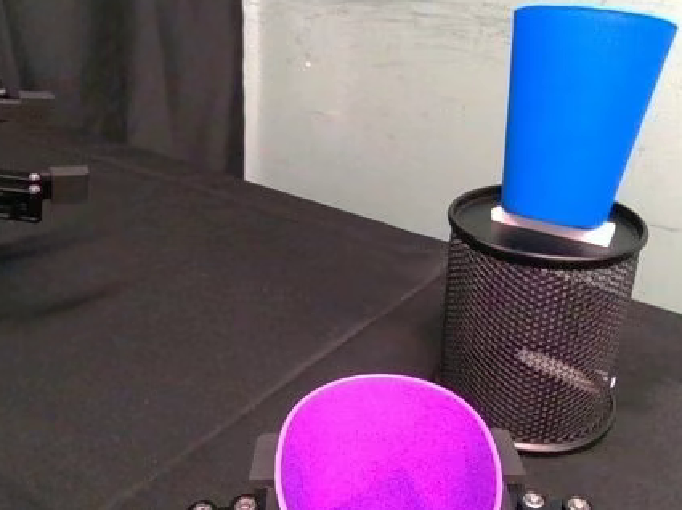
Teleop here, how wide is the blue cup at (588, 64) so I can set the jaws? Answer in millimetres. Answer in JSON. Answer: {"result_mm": 51}
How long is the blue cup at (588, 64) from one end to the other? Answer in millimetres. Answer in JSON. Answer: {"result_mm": 82}
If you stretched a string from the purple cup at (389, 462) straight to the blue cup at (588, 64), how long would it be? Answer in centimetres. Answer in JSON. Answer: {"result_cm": 16.1}
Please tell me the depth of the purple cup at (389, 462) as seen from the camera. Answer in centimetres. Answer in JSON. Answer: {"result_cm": 16.8}
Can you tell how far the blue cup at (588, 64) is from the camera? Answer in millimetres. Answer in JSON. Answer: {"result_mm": 232}
